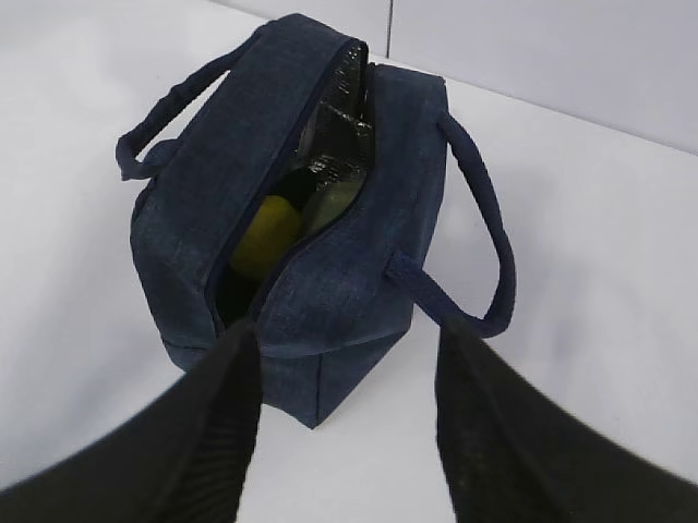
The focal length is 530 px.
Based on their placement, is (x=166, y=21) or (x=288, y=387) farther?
(x=166, y=21)

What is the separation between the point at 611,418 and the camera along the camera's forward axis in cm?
41.1

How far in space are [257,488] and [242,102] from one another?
0.876ft

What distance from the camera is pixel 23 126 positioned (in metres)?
0.558

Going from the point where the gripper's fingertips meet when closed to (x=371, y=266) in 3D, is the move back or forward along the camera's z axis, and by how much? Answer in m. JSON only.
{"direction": "forward", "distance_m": 0.156}

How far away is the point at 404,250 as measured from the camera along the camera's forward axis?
0.292 m

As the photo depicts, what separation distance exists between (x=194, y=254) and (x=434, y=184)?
0.145 metres

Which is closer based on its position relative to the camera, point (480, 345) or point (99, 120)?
point (480, 345)

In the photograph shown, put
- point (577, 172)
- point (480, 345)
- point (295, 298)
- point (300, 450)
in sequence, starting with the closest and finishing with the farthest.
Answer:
1. point (480, 345)
2. point (295, 298)
3. point (300, 450)
4. point (577, 172)

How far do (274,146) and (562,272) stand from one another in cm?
30.4

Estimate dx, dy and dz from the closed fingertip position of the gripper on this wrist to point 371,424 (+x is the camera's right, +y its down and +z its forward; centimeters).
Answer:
(1.6, 11.4, 28.7)

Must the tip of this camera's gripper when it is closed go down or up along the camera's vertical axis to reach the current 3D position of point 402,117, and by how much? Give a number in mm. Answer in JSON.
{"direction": "up", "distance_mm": 102}

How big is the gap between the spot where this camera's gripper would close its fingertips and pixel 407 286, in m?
0.161

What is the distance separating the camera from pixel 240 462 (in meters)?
0.102

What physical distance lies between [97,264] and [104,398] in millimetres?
121

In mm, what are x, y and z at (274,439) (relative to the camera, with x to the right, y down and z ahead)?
(-58, 148, 402)

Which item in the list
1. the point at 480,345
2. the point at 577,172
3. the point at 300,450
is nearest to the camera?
the point at 480,345

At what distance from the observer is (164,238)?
0.273 metres

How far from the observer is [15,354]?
17.10 inches

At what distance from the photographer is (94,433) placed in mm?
403

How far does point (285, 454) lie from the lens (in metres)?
0.396

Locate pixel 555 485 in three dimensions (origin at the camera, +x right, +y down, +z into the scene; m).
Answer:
(0.023, 0.028, 0.062)

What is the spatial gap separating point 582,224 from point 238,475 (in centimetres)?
47.5

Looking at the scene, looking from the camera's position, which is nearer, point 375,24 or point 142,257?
point 142,257

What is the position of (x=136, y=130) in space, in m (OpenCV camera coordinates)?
(-0.150, -0.078, 0.377)

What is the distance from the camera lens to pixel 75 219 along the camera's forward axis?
499 mm

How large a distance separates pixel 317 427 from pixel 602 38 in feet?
1.433
